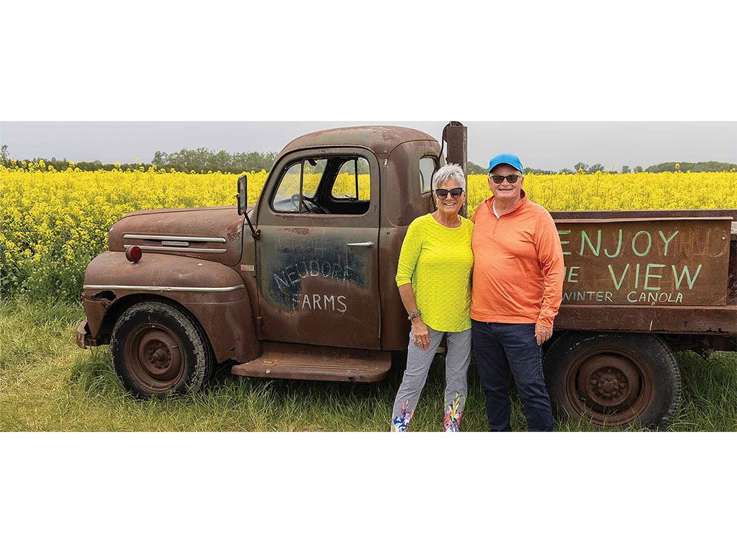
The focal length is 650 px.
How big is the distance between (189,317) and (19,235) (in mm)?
4548

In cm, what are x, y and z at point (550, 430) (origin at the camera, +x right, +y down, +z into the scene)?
(112, 95, 399)

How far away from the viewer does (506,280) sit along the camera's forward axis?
3736 millimetres

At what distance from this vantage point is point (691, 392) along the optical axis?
16.3ft

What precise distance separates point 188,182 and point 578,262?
661 cm

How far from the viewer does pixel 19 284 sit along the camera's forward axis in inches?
311

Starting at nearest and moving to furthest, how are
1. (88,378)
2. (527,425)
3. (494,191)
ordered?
(494,191)
(527,425)
(88,378)

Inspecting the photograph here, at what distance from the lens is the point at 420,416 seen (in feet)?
15.3

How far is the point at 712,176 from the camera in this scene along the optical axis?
9133mm

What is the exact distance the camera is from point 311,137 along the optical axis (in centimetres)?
486

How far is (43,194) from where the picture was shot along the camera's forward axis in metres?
8.86

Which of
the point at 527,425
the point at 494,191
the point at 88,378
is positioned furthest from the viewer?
the point at 88,378

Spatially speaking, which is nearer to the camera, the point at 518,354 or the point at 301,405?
the point at 518,354

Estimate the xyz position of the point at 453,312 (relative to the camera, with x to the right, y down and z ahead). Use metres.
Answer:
(0.51, 0.22, 3.93)

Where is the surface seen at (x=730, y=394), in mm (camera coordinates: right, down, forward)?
(2703, 885, 4859)

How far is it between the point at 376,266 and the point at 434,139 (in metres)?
1.28

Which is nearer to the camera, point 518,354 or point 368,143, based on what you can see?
point 518,354

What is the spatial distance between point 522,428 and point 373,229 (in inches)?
68.6

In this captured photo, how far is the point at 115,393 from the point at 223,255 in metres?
1.47

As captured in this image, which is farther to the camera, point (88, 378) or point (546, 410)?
point (88, 378)

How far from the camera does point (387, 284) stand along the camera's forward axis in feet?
15.0

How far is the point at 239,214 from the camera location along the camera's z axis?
5070 mm

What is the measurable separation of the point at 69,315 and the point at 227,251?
3120mm
